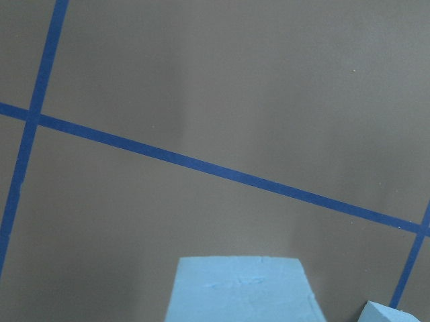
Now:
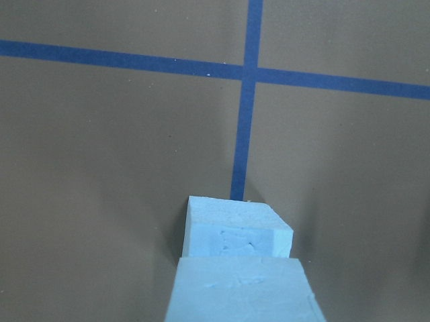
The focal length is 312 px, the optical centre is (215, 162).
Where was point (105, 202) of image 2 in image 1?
hidden
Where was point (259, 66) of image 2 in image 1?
[429, 226]
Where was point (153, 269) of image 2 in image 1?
out of view
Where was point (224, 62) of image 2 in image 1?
[410, 221]
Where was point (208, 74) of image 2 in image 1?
[399, 227]
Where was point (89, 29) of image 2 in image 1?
[337, 188]
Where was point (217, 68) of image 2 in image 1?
[405, 223]
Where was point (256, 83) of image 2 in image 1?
[425, 236]
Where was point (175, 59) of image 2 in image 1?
[382, 214]
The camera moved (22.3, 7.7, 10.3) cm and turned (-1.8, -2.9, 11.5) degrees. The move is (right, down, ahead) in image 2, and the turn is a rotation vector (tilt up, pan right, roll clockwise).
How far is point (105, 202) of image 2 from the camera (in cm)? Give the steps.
Match in image 1: hidden, so can't triangulate
Depth by eye ≈ 22.3 cm
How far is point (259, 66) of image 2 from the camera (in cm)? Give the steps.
Match in image 1: (429, 226)
Lens distortion: small
With the camera's turn undone = (429, 226) rotated by (1.8, 2.9, -11.5) degrees = (460, 171)
Parallax in x = 460 − 259 = 201 px
Pixels from centre = 460 − 215 = 245 px
Depth = (focal length × move right − pixels from centre × move ahead) / parallax = (312 × 22.3 − 245 × 10.3) / 201 = (6957.6 − 2523.5) / 201 = 4434.1 / 201 = 22.1 cm
